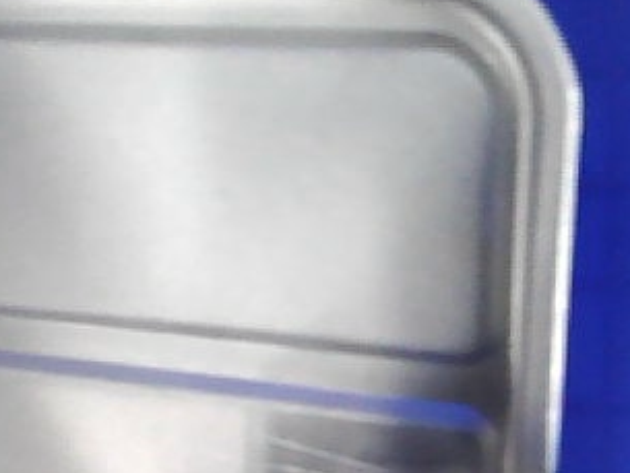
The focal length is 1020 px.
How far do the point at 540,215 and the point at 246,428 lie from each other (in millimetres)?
47

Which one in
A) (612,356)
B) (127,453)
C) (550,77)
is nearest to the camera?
(550,77)

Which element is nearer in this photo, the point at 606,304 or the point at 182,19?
the point at 182,19

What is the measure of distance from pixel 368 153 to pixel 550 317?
2.8cm

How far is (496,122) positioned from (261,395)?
0.148 ft

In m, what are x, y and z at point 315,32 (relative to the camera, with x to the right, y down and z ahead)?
(0.000, -0.023, 0.118)

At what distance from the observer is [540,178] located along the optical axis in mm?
110

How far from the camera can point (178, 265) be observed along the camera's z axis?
0.13m

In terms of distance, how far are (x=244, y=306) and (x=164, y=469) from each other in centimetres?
2.6

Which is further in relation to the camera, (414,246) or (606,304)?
(606,304)

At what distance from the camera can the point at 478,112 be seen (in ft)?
0.37

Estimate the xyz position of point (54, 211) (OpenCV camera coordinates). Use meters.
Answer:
(-0.034, -0.003, 0.136)

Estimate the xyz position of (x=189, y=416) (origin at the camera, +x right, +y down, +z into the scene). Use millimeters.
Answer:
(-16, 24, 133)

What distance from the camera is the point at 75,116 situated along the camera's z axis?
5.20 inches

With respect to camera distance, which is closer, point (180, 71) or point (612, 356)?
point (180, 71)

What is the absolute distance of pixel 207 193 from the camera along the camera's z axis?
12.8 centimetres

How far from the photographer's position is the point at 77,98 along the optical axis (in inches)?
5.18

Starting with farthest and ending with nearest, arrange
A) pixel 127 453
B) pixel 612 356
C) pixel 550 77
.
pixel 612 356 > pixel 127 453 > pixel 550 77

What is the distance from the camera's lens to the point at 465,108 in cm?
11.4

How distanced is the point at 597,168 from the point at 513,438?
16.5 centimetres

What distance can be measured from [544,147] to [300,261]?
0.03 metres

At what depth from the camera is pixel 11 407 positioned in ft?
0.47

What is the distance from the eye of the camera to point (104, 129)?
131mm
